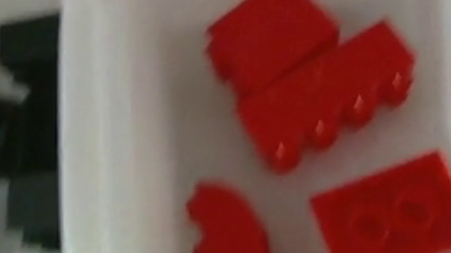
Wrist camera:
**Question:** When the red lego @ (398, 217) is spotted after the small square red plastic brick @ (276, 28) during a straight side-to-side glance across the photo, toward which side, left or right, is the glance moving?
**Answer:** right

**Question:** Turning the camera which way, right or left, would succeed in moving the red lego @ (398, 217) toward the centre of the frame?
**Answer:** right

